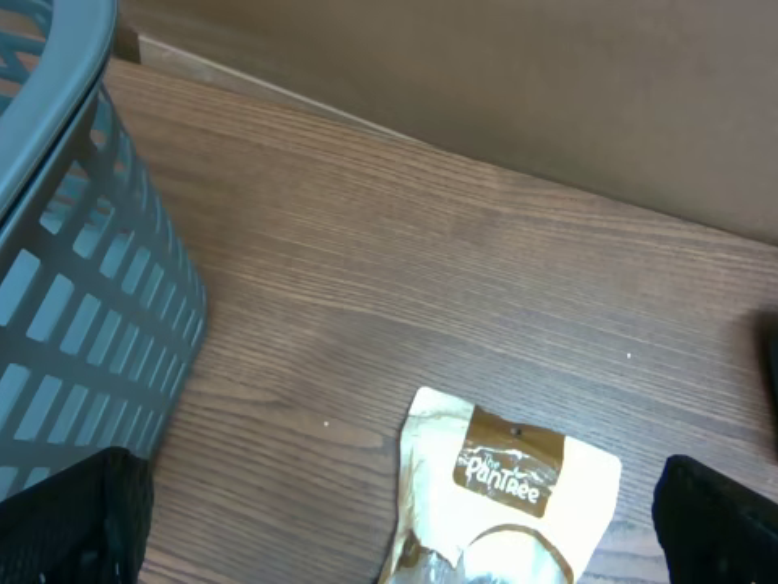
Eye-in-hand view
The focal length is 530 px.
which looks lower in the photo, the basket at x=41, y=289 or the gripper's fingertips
the gripper's fingertips
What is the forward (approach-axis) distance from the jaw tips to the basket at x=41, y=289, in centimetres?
9.7 centimetres
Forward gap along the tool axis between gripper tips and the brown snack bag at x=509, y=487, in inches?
7.5 inches
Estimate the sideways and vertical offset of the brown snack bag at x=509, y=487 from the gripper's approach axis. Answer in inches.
3.0 inches to the right, 8.0 inches down
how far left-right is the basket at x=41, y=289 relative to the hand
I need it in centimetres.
12.6 centimetres to the left
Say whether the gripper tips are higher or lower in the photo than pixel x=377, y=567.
higher
